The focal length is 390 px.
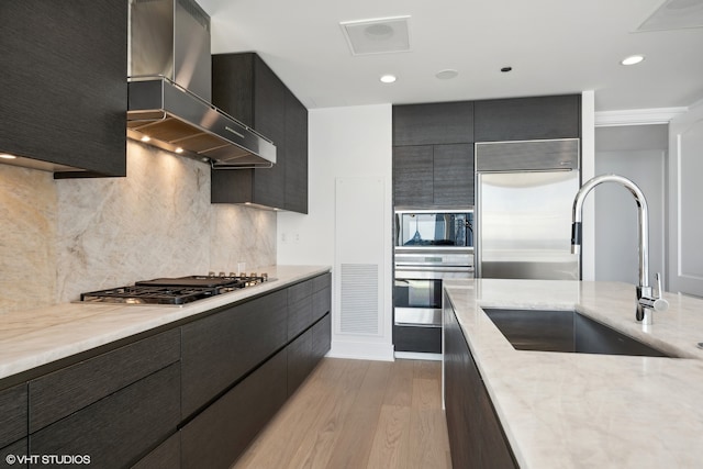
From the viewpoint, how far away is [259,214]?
3.54m

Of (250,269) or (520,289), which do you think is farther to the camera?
(250,269)

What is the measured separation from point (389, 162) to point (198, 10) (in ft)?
6.91

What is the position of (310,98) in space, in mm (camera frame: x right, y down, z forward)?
(-388, -1282, 3625)

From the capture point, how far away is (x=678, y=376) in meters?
0.76

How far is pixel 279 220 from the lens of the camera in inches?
156

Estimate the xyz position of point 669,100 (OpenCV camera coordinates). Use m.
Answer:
(2.96, -1.25, 3.58)

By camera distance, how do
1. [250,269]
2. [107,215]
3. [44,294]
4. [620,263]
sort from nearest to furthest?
[44,294]
[107,215]
[250,269]
[620,263]

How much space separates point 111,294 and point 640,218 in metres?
2.07

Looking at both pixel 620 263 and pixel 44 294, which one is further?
pixel 620 263

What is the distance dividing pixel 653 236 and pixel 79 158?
6.06 meters

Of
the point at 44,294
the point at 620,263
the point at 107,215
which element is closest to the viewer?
the point at 44,294

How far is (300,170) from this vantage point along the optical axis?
3.68m

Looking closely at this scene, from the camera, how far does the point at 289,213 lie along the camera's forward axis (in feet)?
12.9

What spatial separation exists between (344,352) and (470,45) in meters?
2.83

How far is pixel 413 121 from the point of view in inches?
148

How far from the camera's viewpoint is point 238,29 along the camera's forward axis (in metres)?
2.39

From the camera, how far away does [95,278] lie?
70.5 inches

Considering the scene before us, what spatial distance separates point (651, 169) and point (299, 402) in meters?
5.25

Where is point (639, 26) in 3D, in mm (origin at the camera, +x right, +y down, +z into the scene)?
(1744, -1256, 2330)

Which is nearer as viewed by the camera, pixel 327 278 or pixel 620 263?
pixel 327 278

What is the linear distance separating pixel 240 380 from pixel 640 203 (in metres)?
1.84

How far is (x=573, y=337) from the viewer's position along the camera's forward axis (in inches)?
63.2
